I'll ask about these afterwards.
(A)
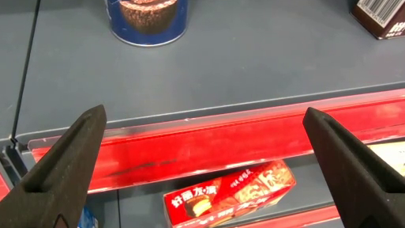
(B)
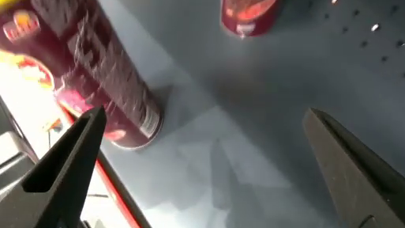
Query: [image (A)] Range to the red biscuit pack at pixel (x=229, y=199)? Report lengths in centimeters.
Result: 43.4
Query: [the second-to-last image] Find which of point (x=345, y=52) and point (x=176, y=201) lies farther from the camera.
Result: point (x=176, y=201)
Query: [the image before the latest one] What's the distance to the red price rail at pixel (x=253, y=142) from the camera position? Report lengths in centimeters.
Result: 18.9
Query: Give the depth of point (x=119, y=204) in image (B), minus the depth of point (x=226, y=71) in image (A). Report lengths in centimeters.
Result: 6.9
